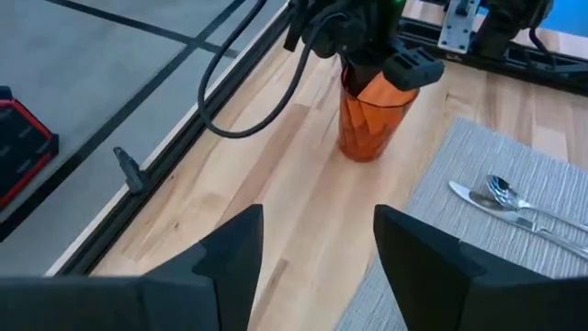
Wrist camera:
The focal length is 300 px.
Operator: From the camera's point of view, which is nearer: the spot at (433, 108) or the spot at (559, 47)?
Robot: Pretty sure it's the spot at (433, 108).
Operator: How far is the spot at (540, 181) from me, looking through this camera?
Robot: The depth is 0.402m.
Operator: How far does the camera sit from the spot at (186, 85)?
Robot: Roughly 1.786m.
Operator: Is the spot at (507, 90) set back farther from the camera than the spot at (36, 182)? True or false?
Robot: false
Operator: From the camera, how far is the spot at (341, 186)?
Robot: About 0.399m.
